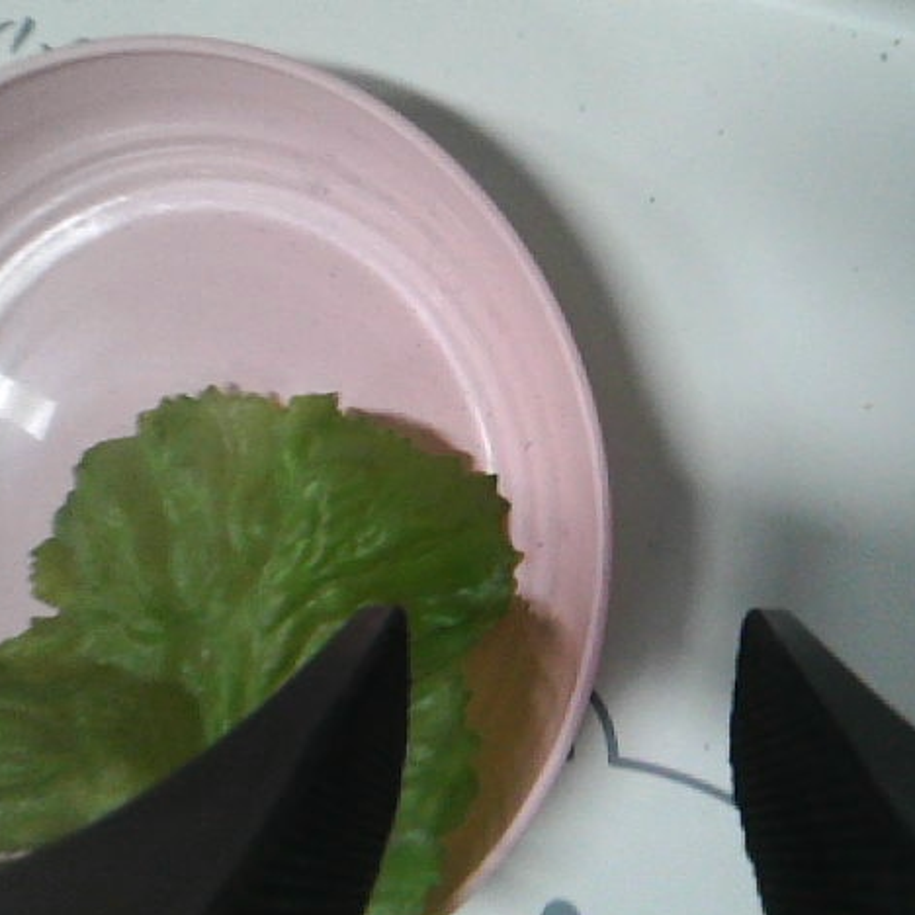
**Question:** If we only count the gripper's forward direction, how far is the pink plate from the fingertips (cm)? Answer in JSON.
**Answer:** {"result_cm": 12.7}

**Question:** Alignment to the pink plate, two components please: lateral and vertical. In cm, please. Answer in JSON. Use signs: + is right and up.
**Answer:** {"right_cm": -8.8, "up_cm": 3.9}

